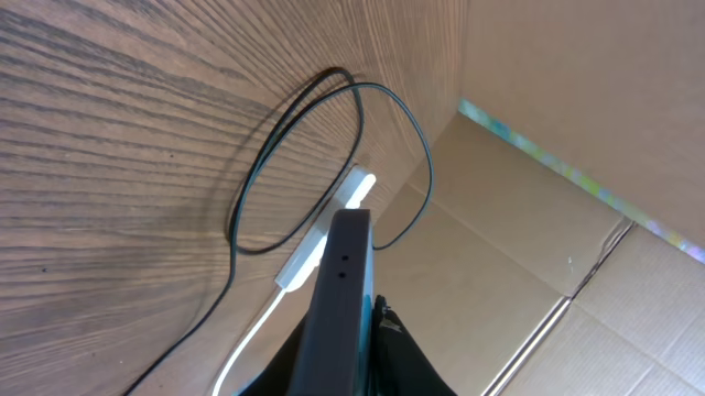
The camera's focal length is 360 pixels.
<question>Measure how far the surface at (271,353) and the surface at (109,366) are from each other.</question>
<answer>approx. 54.8 cm</answer>
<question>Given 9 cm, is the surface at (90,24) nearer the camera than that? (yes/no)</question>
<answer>no</answer>
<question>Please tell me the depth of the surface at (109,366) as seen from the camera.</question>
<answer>approx. 29.4 cm</answer>
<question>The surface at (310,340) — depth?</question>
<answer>approx. 7.0 cm</answer>
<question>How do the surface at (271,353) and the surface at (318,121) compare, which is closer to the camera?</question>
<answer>the surface at (318,121)</answer>
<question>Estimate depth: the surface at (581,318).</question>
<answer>approx. 73.9 cm</answer>
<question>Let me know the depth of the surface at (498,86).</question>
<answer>approx. 62.5 cm</answer>
